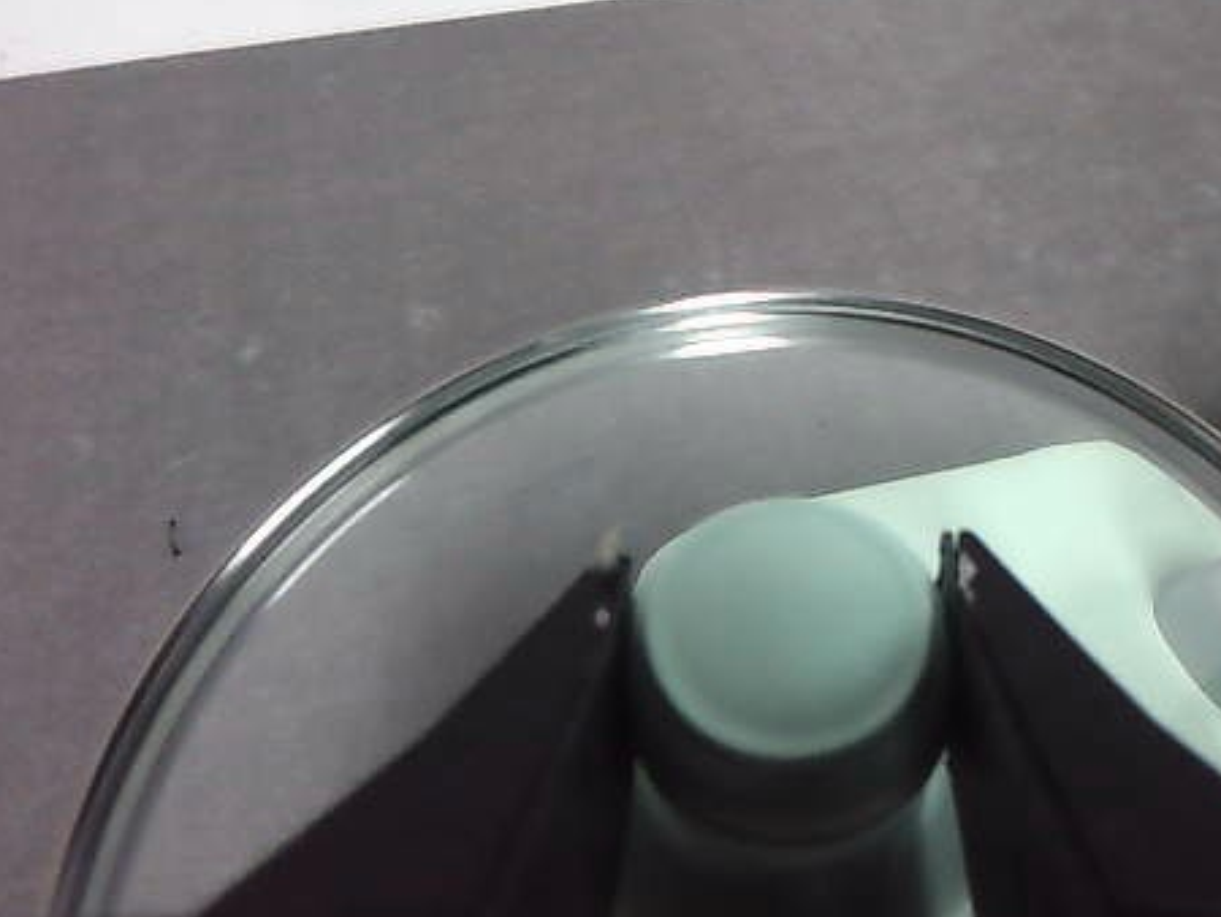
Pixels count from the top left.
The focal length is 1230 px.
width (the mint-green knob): 1.1 inches
